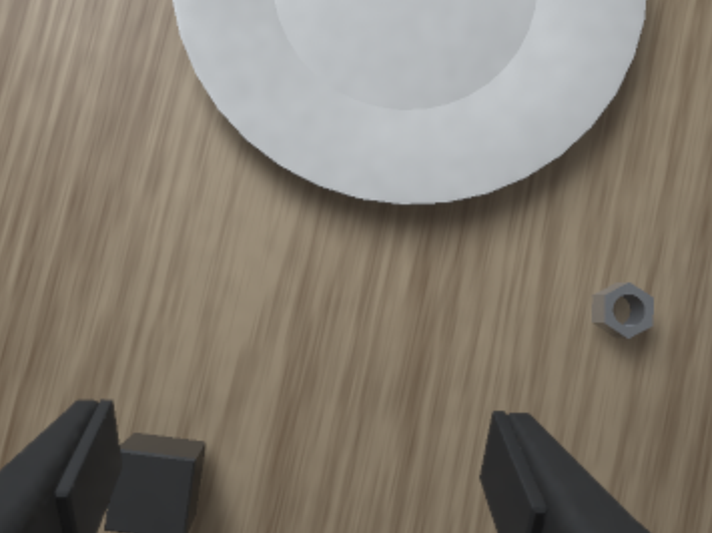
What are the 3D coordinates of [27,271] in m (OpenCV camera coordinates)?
(-0.179, 0.003, 0.312)

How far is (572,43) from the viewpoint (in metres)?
0.345

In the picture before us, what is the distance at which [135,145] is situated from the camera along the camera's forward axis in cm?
32.3

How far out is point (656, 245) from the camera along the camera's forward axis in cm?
35.4

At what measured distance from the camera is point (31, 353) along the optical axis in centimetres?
31.0

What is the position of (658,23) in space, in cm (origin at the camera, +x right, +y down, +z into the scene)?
(16.9, -13.8, 36.3)

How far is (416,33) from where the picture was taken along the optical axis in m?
0.342

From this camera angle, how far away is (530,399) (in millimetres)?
340

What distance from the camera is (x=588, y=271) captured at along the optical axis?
13.73 inches

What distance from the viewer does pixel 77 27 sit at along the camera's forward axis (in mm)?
323
